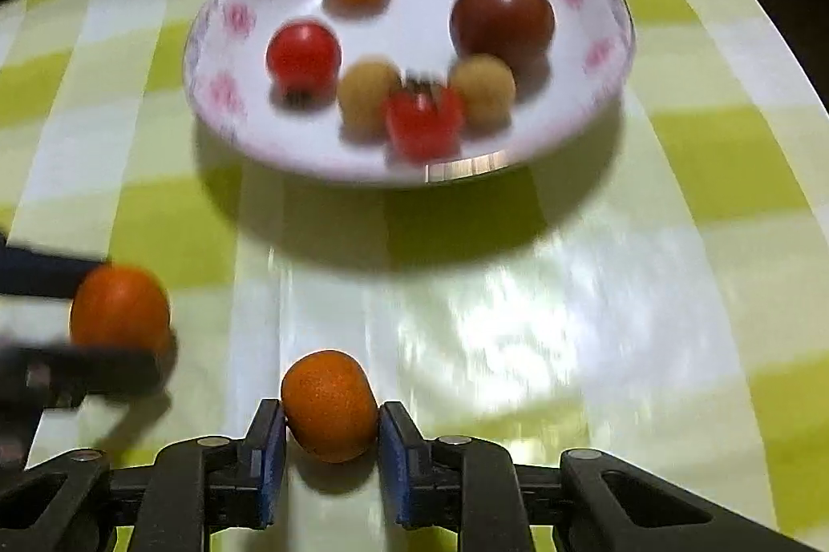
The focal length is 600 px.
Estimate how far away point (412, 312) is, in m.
0.189
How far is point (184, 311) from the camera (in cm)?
20.4
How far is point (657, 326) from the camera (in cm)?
16.8
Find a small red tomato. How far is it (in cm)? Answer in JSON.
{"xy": [422, 117], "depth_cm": 18.8}
